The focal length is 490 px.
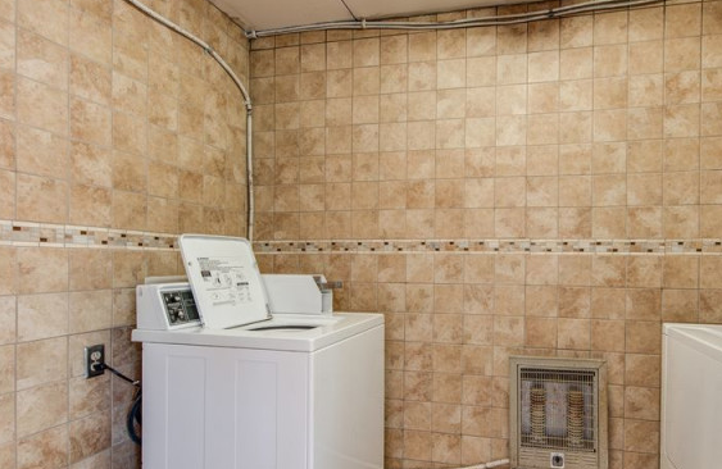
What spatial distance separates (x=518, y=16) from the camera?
2.38 m

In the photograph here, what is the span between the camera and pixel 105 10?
197 centimetres

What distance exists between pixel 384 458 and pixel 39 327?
1.63m

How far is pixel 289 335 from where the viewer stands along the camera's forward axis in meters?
1.71

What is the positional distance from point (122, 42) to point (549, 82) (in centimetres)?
185

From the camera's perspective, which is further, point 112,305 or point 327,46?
point 327,46

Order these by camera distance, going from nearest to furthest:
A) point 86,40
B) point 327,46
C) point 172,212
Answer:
point 86,40 < point 172,212 < point 327,46

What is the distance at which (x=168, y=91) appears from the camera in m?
2.26

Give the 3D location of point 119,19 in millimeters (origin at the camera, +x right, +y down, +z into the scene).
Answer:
(-914, -815, 2031)

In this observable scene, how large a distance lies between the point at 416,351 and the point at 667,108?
5.39 ft

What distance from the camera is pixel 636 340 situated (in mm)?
2141

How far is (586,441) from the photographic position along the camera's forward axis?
2119mm

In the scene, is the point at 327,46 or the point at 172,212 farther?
the point at 327,46

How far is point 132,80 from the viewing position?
208 centimetres

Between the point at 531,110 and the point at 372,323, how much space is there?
1.27 m

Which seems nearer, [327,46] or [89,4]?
[89,4]

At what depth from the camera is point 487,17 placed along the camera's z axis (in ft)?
8.02

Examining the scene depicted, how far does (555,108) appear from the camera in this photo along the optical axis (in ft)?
7.62

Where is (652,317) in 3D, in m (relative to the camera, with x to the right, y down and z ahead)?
(1.34, 0.38, 2.13)

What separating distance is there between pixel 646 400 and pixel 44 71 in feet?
8.89

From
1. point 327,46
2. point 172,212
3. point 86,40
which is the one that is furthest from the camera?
point 327,46

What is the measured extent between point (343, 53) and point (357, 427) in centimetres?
189

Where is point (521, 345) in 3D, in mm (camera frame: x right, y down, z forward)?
(786, 543, 2297)
